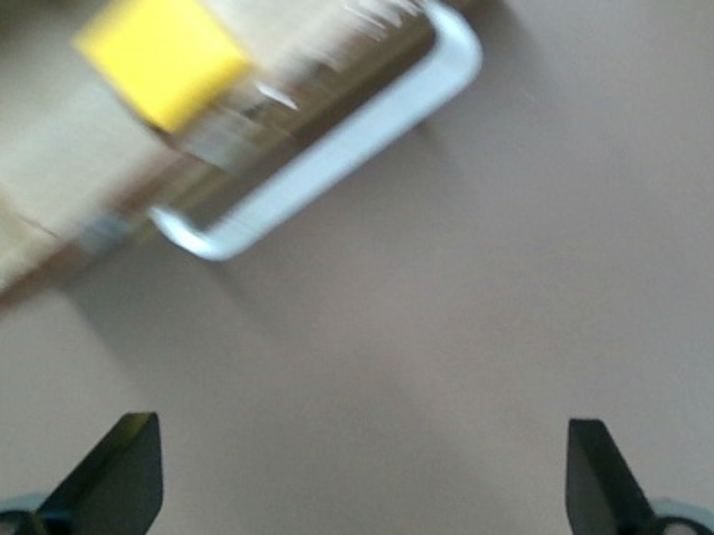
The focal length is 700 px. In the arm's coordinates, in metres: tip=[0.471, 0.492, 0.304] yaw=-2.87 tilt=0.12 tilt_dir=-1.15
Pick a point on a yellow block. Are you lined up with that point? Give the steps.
Yellow block: pixel (154, 42)
Where the gripper would land: (404, 274)
Gap right in the image: about -0.104 m
Gap up in the image: about 0.125 m
Image right, in the arm's axes = (cos(yaw), sin(yaw)) = (cos(-2.87), sin(-2.87)) = (-0.963, -0.268)
Image up, in the arm's axes = (-sin(yaw), cos(yaw)) = (0.268, -0.963)
Move = gap right * image right + gap up * image up = -0.104 * (-0.963, -0.268) + 0.125 * (0.268, -0.963) = (0.134, -0.093) m
New position = tip + move = (0.471, 0.492) + (0.134, -0.093) = (0.605, 0.399) m
Distance to move = sqrt(0.134^2 + (-0.093)^2) = 0.163 m
Lined up (within 0.02 m)? 0.163 >= 0.02, so no
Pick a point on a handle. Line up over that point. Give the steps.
Handle: pixel (444, 72)
Where the gripper would land: (404, 274)
Gap right in the image: about 0.023 m
Gap up in the image: about 0.110 m
Image right, in the arm's axes = (cos(yaw), sin(yaw)) = (cos(-2.87), sin(-2.87)) = (-0.963, -0.268)
Image up, in the arm's axes = (-sin(yaw), cos(yaw)) = (0.268, -0.963)
Move = gap right * image right + gap up * image up = 0.023 * (-0.963, -0.268) + 0.110 * (0.268, -0.963) = (0.007, -0.112) m
New position = tip + move = (0.471, 0.492) + (0.007, -0.112) = (0.478, 0.380) m
Distance to move = sqrt(0.007^2 + (-0.112)^2) = 0.112 m
Lined up to begin with (within 0.02 m)? 0.112 >= 0.02, so no
